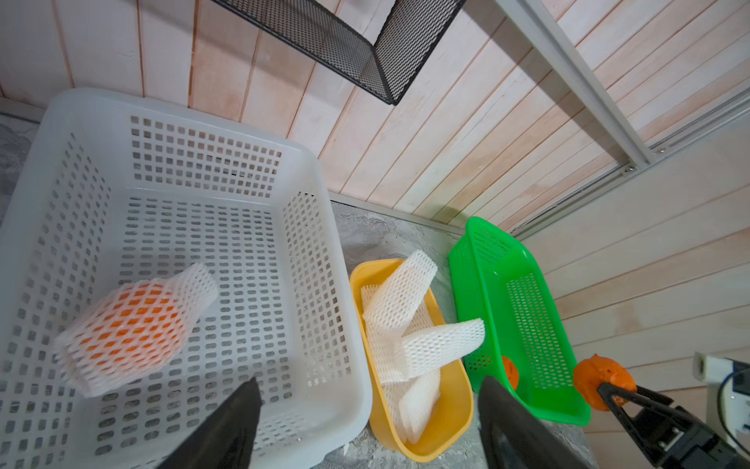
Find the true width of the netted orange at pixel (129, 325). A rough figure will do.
7 centimeters
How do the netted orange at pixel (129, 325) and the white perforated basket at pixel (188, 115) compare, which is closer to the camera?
the netted orange
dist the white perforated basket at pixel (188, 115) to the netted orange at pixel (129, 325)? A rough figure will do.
21 centimeters
